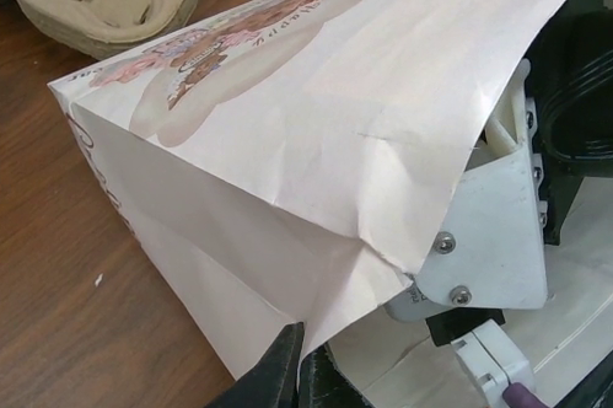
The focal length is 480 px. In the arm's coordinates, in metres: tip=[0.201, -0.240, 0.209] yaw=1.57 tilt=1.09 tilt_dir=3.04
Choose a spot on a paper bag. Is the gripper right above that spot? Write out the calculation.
Paper bag: at (280, 145)
Going straight down, the gripper lands at: (304, 336)
Error right in the picture ≈ -0.012 m
Error up in the picture ≈ 0.047 m
Picture right, in the arm's axes = (cos(yaw), sin(yaw)) = (cos(1.57), sin(1.57)) = (0.001, 1.000)
Picture up, in the arm's axes = (-sin(yaw), cos(yaw)) = (-1.000, 0.001)
Move = error right × picture right + error up × picture up = -0.012 × (0.001, 1.000) + 0.047 × (-1.000, 0.001) = (-0.047, -0.012) m
Target = tip + move = (0.201, -0.240) + (-0.047, -0.012) = (0.154, -0.252) m
Length of the move = √((-0.047)² + (-0.012)²) = 0.049 m
Lined up (within 0.02 m)? 0.049 ≥ 0.02, so no
